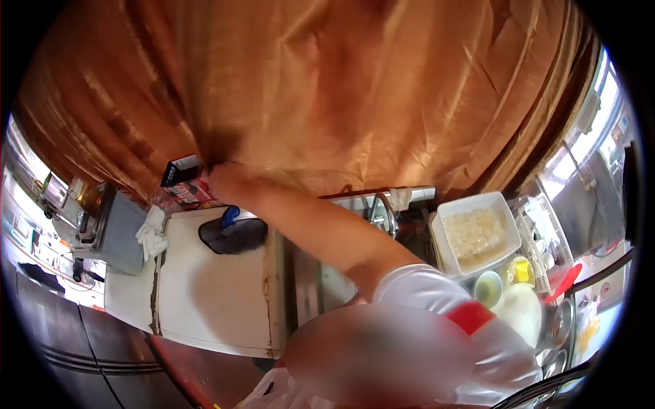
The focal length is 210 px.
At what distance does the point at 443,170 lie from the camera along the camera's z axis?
2.218 feet

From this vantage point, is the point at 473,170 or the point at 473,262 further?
the point at 473,170

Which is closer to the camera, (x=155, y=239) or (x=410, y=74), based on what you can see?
(x=410, y=74)

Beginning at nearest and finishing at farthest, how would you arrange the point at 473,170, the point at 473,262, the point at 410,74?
1. the point at 410,74
2. the point at 473,262
3. the point at 473,170

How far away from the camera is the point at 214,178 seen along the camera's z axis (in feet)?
1.32

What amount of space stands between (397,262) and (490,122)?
50.7 cm

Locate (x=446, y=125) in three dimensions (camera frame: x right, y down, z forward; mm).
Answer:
(373, -206, 513)

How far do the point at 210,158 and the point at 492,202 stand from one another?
1047mm

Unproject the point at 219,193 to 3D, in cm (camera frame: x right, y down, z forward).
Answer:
(-20.5, -0.2, 39.1)

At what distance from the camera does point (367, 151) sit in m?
0.66

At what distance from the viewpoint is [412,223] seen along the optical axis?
87.5 cm

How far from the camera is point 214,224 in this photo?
2.485 ft

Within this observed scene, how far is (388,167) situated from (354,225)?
0.53 m

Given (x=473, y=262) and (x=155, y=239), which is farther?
(x=155, y=239)

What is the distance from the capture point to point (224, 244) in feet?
2.35

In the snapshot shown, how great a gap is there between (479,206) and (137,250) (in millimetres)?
1550

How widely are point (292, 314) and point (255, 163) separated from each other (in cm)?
55.8

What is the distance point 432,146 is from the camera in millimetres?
600

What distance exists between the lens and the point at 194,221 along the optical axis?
0.81 m

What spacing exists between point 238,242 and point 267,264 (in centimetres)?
13.8

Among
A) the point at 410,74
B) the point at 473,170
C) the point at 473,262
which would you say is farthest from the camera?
the point at 473,170

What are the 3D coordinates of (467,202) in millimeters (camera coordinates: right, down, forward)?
(624, 31, 729)

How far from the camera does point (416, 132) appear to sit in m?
0.58
